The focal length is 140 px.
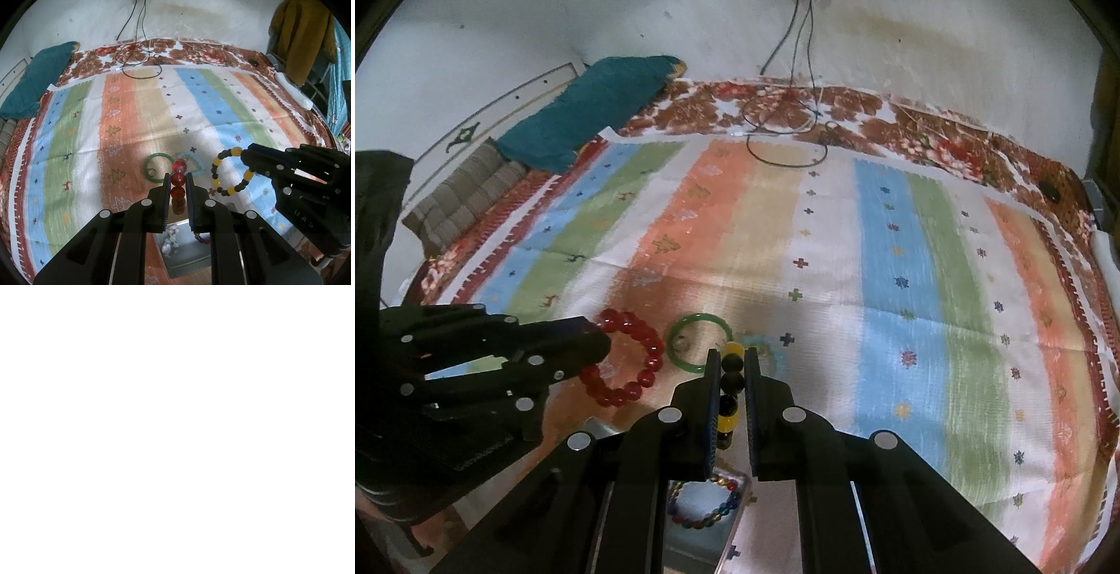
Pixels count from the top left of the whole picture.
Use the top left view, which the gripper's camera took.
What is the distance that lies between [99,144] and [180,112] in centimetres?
24.9

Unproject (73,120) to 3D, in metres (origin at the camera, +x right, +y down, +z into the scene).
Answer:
(-0.336, -0.079, 0.331)

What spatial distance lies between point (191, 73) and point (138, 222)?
640mm

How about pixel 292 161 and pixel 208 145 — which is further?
pixel 208 145

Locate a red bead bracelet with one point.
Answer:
[179,179]

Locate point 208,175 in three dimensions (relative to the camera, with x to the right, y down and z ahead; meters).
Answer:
(0.069, 0.070, 0.297)

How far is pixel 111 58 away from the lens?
0.56 m

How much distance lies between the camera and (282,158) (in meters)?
0.10

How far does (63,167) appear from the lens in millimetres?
245

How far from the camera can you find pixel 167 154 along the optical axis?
31.5cm

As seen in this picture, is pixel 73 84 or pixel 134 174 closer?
pixel 134 174

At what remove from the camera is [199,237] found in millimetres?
213

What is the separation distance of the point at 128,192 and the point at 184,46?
2.860 ft

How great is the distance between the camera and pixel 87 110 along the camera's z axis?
359 mm

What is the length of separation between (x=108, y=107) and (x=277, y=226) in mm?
593

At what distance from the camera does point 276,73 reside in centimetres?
77.0

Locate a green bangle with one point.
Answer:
(157,167)

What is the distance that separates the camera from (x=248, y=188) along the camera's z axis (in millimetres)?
281

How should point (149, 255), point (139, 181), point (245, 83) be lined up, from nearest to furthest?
point (149, 255) → point (139, 181) → point (245, 83)

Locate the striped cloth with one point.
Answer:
(132, 114)

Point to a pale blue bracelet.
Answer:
[195, 164]
